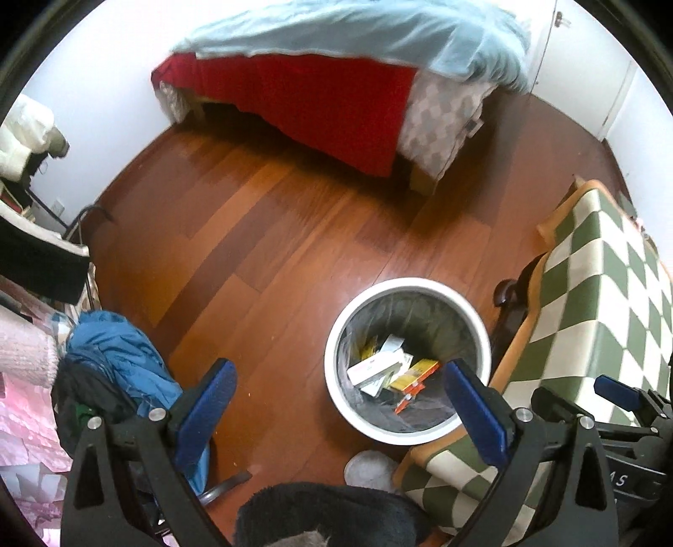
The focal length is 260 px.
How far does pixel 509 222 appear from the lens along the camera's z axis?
0.716 meters

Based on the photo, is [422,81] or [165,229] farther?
[165,229]

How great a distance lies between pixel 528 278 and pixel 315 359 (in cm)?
53.1

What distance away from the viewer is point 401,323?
1.587 feet

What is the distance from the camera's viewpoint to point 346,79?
0.488m

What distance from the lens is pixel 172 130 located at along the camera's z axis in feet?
3.440

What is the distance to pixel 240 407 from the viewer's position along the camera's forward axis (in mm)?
545

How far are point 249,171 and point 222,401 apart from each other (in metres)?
0.943

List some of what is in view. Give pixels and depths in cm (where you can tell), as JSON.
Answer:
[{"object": "round white trash bin", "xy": [407, 360]}, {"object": "red cover", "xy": [320, 97], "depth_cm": 57.0}, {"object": "blue jacket", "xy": [122, 358], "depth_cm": 41.6}, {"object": "wooden floor", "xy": [269, 253], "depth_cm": 70.8}]

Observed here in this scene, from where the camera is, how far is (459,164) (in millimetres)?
828

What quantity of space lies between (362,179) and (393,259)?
1.039 feet

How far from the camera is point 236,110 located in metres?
1.079

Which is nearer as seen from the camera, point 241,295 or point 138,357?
point 138,357

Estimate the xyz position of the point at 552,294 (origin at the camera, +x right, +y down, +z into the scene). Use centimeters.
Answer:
(34.7, 1.5, 31.3)

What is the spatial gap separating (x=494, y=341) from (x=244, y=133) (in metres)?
1.239

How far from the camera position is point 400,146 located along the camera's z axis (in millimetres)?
577

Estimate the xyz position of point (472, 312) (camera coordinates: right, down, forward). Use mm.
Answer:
(195, 39, 340)

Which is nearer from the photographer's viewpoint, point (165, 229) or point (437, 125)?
point (437, 125)
